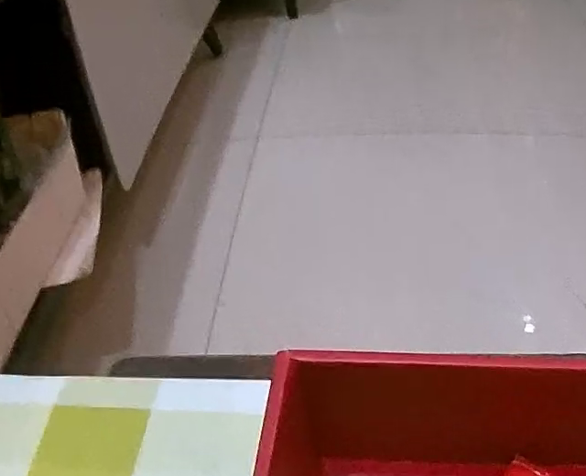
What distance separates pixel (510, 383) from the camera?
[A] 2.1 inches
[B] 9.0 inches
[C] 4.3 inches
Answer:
B
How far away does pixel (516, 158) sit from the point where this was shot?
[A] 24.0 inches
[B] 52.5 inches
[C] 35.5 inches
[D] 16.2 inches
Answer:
C
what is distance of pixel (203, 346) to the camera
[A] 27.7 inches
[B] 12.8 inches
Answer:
A
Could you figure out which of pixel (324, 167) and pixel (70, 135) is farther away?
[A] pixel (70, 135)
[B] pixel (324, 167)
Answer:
B
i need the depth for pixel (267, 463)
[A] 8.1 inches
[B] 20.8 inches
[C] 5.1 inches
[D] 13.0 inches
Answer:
A
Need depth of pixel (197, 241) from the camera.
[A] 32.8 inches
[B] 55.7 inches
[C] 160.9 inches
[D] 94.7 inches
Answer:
A
